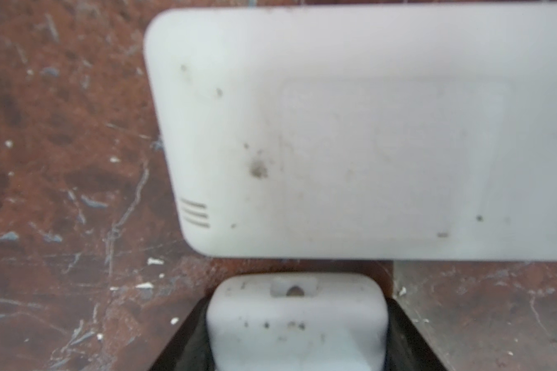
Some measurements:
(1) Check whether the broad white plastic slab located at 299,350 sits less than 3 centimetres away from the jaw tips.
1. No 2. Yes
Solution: 2
